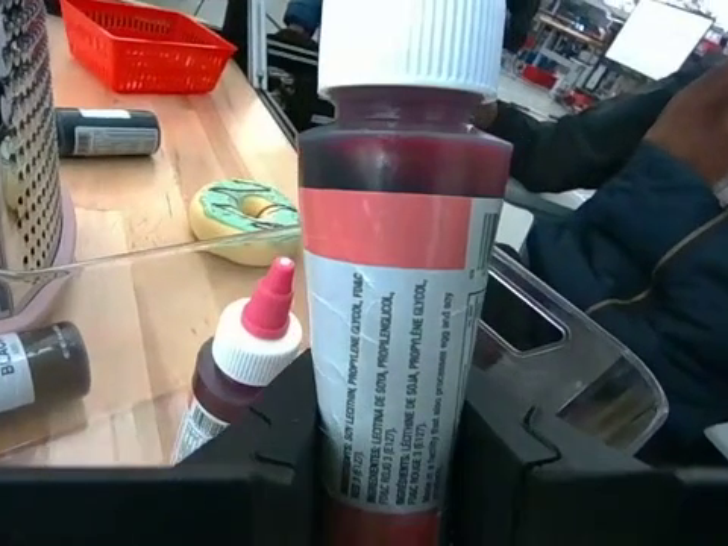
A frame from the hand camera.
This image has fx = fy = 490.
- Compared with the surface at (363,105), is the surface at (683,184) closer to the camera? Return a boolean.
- False
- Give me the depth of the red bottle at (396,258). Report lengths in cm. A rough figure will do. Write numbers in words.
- Six centimetres.
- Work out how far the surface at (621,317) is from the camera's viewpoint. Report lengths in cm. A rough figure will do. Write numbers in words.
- Sixty-three centimetres.
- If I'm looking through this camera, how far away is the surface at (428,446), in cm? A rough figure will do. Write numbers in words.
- Seven centimetres.
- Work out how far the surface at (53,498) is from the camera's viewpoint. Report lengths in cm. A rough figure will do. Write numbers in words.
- Three centimetres.
